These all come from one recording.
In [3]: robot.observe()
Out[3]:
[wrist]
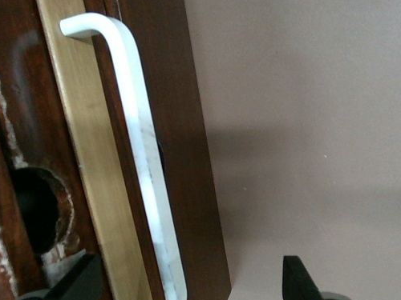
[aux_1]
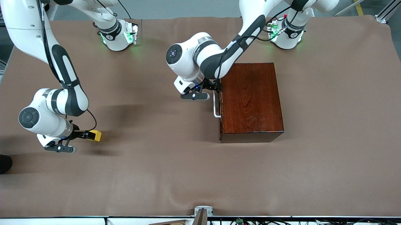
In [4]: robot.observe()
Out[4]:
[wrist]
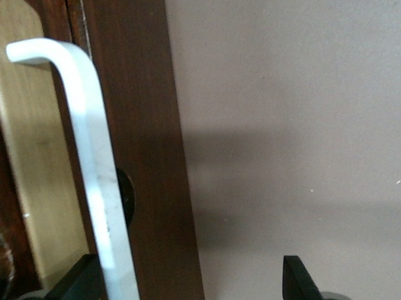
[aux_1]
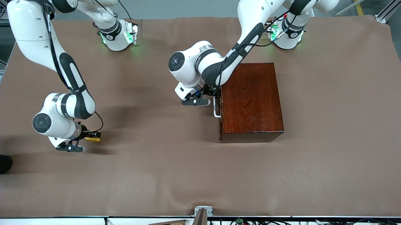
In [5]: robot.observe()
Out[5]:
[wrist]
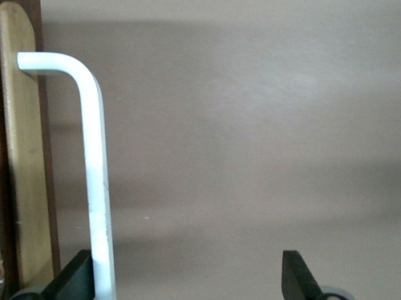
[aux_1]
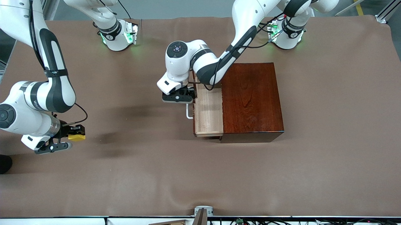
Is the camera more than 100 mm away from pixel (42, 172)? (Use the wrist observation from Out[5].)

Yep

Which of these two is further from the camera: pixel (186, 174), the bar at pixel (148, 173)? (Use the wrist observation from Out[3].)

pixel (186, 174)

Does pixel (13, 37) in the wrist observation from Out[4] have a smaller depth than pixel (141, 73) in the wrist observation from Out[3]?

Yep

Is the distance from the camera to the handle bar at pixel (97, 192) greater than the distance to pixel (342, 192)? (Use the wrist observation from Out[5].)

Nope

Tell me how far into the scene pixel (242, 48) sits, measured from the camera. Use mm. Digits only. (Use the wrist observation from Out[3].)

269

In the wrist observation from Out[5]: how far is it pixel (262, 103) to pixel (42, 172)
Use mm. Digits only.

198

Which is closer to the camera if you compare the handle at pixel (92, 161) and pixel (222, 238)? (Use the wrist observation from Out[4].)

handle at pixel (92, 161)

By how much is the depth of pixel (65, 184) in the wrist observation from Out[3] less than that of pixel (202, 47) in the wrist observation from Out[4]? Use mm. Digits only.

108

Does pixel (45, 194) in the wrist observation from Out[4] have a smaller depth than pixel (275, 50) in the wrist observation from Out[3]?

Yep

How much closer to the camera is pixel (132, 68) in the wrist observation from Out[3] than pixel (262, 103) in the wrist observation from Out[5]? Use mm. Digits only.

144

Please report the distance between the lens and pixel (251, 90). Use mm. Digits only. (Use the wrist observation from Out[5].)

286

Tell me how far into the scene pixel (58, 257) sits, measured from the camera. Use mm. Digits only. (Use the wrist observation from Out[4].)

141

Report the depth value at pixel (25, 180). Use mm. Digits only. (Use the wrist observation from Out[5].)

138

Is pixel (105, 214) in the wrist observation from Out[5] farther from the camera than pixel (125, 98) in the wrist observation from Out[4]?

Nope

